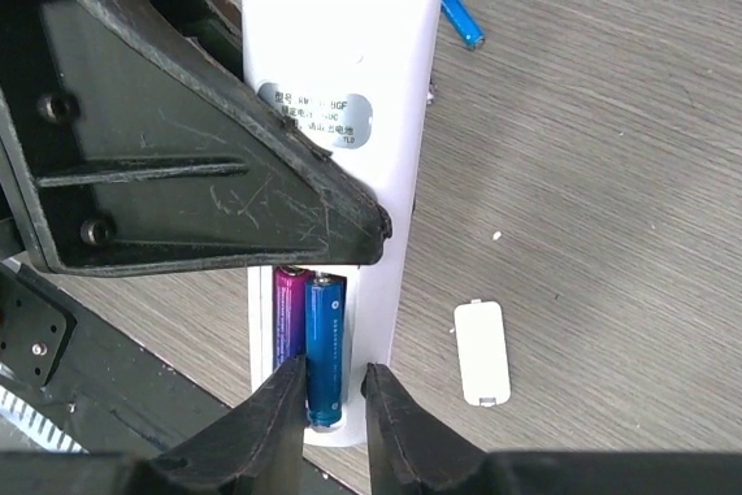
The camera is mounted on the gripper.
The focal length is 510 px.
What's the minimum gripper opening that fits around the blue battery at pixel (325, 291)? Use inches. 0.4 inches
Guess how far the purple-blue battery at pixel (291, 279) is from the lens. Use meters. 0.136 meters
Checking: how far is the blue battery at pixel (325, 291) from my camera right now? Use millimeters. 132 millimeters
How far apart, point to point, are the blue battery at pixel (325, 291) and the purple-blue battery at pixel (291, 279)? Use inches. 0.4 inches
